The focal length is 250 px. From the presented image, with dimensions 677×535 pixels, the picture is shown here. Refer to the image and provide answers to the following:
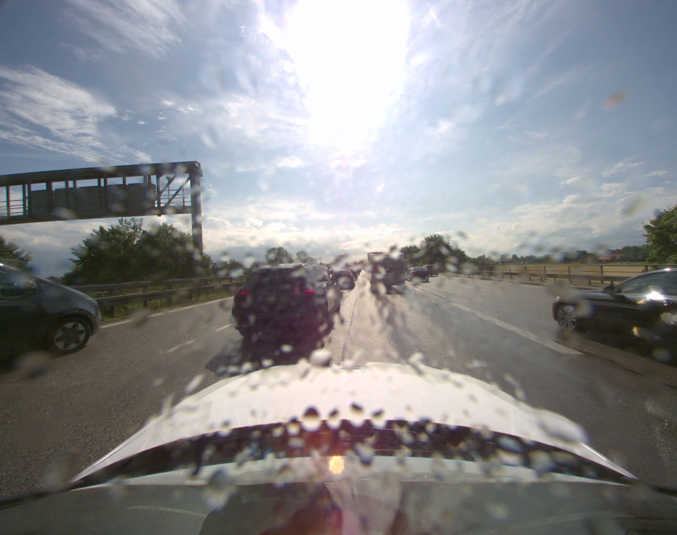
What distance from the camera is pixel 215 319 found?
7910 mm

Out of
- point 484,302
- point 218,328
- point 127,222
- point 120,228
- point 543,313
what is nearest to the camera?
point 218,328

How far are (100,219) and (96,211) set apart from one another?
96cm

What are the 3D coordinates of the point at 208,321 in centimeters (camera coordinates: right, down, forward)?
(-405, 165, 760)

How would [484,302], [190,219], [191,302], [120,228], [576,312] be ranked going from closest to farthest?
[576,312], [484,302], [191,302], [190,219], [120,228]

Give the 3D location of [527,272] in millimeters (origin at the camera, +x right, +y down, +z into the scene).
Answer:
(16050, 541, 22069)

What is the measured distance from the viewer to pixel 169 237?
42.0 m

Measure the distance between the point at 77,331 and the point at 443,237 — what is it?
208ft

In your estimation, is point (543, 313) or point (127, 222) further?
point (127, 222)

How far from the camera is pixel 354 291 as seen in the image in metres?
15.7

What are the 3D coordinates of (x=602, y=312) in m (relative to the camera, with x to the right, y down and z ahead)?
(4.73, 0.83, 4.62)

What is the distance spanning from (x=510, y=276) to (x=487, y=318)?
21.4 m

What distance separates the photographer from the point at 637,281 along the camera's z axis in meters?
4.17

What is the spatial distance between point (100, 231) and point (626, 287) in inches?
1873

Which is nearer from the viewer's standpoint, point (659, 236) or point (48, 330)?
point (48, 330)

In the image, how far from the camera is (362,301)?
37.6 ft

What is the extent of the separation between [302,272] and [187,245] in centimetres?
4849

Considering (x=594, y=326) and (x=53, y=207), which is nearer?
(x=594, y=326)

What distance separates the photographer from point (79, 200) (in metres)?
16.4

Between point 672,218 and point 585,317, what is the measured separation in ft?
65.0

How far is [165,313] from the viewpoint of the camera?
936 cm

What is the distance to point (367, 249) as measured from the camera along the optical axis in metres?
43.9

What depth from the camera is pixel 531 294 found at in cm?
1184
